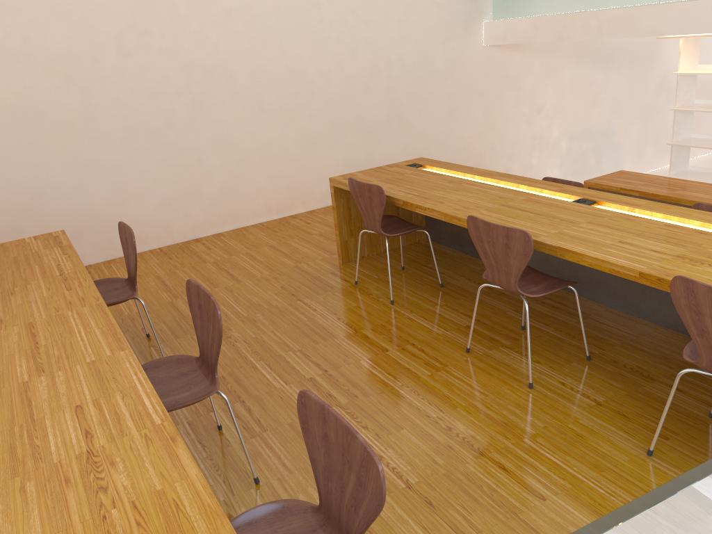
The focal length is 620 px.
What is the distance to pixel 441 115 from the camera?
20.2ft

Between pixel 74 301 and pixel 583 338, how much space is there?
7.09ft

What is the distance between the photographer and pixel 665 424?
232 cm

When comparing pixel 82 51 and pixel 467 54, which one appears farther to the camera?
pixel 467 54

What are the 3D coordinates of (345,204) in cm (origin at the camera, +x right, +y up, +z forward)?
(-7, 42, 415)

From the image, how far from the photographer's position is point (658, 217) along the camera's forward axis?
2749 mm

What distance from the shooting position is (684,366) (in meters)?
2.67

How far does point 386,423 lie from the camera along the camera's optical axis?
2.49 metres

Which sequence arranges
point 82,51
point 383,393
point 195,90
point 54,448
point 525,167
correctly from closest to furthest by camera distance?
point 54,448, point 383,393, point 82,51, point 195,90, point 525,167

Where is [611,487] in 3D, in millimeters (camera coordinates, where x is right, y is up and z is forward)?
(845, -730, 2038)

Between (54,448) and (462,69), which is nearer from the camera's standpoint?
(54,448)

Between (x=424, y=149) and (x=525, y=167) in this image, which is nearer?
(x=424, y=149)

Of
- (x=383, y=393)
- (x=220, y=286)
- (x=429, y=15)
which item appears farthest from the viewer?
(x=429, y=15)

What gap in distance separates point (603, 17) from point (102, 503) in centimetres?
511

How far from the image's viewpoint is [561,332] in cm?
305

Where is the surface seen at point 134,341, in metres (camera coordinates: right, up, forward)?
(-1.23, -0.42, 3.43)

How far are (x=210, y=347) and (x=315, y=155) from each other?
3.63 meters

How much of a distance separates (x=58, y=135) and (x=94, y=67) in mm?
555

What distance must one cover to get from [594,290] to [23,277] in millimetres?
2831

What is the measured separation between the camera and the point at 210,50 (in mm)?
4853

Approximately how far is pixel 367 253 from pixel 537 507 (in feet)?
8.40

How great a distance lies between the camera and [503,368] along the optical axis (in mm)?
2792

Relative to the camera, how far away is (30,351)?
204 cm
